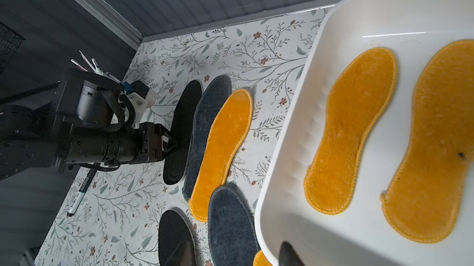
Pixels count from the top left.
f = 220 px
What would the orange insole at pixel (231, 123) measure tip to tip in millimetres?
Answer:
232mm.
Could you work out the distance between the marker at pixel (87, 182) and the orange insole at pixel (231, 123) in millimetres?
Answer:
469mm.
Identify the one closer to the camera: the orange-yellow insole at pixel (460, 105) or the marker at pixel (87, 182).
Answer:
The orange-yellow insole.
